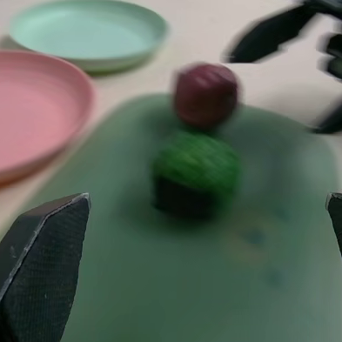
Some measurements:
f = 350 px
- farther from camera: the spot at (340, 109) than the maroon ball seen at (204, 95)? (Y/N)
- N
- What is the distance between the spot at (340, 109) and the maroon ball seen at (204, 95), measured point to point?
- 0.118 meters
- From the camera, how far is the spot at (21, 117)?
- 0.307 meters
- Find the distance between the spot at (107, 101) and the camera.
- 0.337 meters
